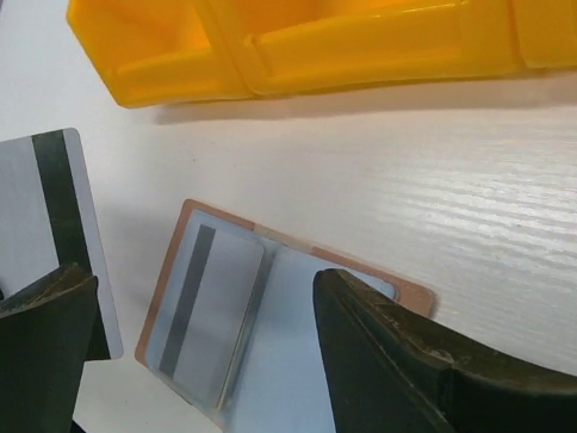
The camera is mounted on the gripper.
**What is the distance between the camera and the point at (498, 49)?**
Around 0.179m.

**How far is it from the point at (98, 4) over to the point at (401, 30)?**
Around 0.200m.

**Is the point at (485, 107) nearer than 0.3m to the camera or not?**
Yes.

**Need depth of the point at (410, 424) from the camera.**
Around 0.083m.

